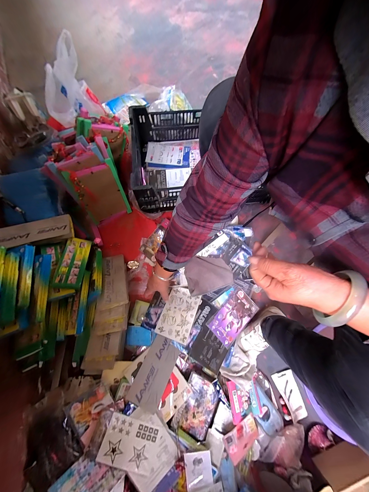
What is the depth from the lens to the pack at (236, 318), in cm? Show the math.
Edges: (249, 297), (216, 337)
Actual size across the view ≈ 17.1 cm
Size in the image = √((249 - 216)² + (337 - 297)²) = 52 px
Focal length ≈ 170 px
Depth = focal length × actual size / size in the image = 170 × 17.1 / 52 = 55.9 cm
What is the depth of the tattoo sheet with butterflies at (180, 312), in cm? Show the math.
Edges: (188, 288), (167, 338)
Actual size across the view ≈ 17.3 cm
Size in the image = √((188 - 167)² + (338 - 288)²) = 54 px
Depth = focal length × actual size / size in the image = 170 × 17.3 / 54 = 54.5 cm
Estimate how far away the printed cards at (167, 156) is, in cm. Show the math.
Edges: (146, 155), (189, 155)
Actual size across the view ≈ 20.0 cm
Size in the image = 189 - 146 = 43 px
Depth = focal length × actual size / size in the image = 170 × 20.0 / 43 = 79.1 cm
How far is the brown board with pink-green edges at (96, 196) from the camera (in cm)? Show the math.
Edges: (77, 170), (98, 224)
Actual size across the view ≈ 21.4 cm
Size in the image = √((98 - 77)² + (224 - 170)²) = 58 px
Depth = focal length × actual size / size in the image = 170 × 21.4 / 58 = 62.7 cm
